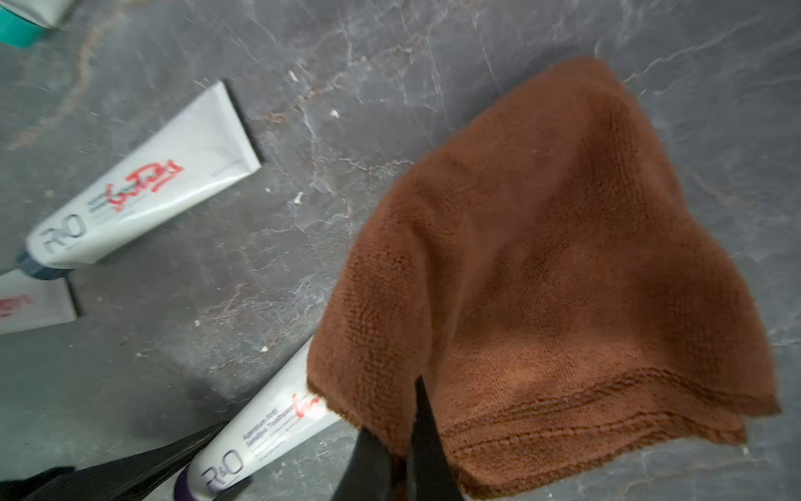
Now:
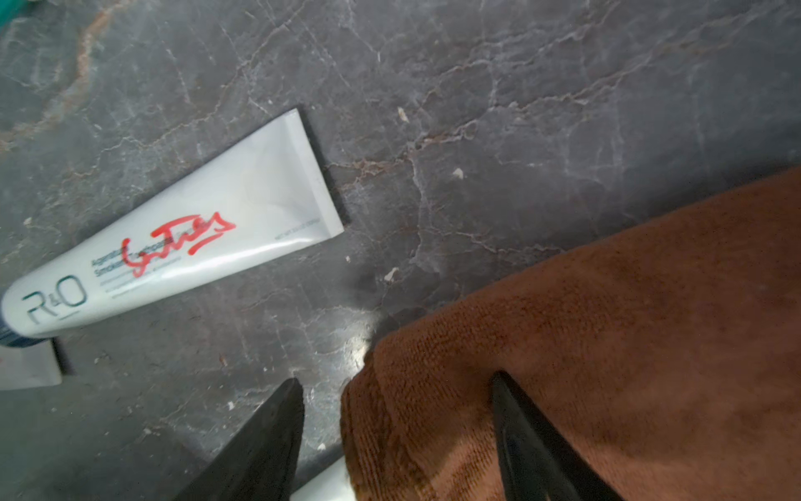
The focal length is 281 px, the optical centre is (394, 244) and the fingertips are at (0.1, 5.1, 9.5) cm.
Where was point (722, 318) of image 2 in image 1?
[517, 180]
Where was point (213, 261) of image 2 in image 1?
[170, 197]
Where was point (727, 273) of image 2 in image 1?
[515, 144]
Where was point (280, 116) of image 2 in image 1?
[211, 87]
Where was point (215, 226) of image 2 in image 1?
[170, 170]
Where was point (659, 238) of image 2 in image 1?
[472, 134]
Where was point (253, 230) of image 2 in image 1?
[196, 171]
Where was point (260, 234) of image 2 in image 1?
[201, 174]
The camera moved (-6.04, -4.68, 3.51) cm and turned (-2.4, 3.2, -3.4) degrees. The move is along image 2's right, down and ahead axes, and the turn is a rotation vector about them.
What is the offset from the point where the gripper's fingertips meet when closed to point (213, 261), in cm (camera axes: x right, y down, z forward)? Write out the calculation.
In image 1: (170, 197)
Lens distortion: small
With the camera's turn undone = (170, 197) rotated by (2.4, -3.2, 3.4) degrees = (145, 168)
Shift in y = 168 - 261 = -93 px
Pixels from centre = 168 - 244 = -76 px
Depth = (focal length · move down - pixels from centre · move ahead) / shift = (281 · (-4.68) - (-76) · 3.51) / (-93) = (-1315.08 - (-266.76)) / (-93) = -1048.32 / (-93) = 11.3 cm
Right of the camera = (x - centre x) · depth / focal length = (213 - 394) · 11.3 / 281 = -7.3 cm
Down from the camera = (y - centre y) · depth / focal length = (261 - 244) · 11.3 / 281 = 0.7 cm
Offset = (right, down, depth) - fingertips = (-7.3, 0.7, 11.3) - (0.1, 5.1, 9.5) = (-7.4, -4.4, 1.8) cm
Between the fingers? no
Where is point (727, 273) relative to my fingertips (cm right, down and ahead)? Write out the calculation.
In image 1: (515, 144)
Lens distortion: small
With the camera's turn undone = (515, 144) rotated by (2.4, -3.2, 3.4) degrees = (504, 140)
Shift in x = 504 - 727 = -223 px
Pixels from centre = 504 - 394 = 110 px
Depth = (focal length · move right - pixels from centre · move ahead) / shift = (281 · (-6.04) - 110 · 3.51) / (-223) = (-1697.24 - 386.1) / (-223) = -2083.34 / (-223) = 9.3 cm
Right of the camera = (x - centre x) · depth / focal length = (727 - 394) · 9.3 / 281 = 11.0 cm
Down from the camera = (y - centre y) · depth / focal length = (273 - 244) · 9.3 / 281 = 1.0 cm
Offset = (right, down, depth) - fingertips = (11.0, 1.0, 9.3) - (0.1, 5.1, 9.5) = (10.9, -4.1, -0.2) cm
Between the fingers? no
